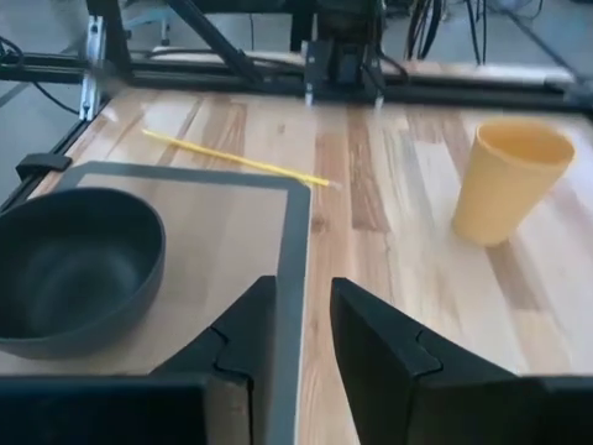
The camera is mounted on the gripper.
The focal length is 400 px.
<question>The spot at pixel (533, 45) vs the spot at pixel (199, 298), which is nearer the lens?</question>
<answer>the spot at pixel (199, 298)</answer>
<question>The spot at pixel (314, 404) vs the spot at pixel (382, 35), which is nearer the lens?</question>
<answer>the spot at pixel (314, 404)</answer>
<question>The spot at pixel (549, 140) vs the spot at pixel (21, 116), which is nearer the lens?</question>
<answer>the spot at pixel (549, 140)</answer>
<question>So how far away from us is the spot at pixel (77, 199) in this picture?</question>
<answer>0.336m</answer>
<question>How far are the spot at pixel (549, 140) and the spot at pixel (199, 298) from each other?</question>
<answer>0.348m</answer>
<question>What's the spatial distance between the spot at pixel (77, 199) and the spot at pixel (314, 404)?</question>
<answer>0.260m</answer>
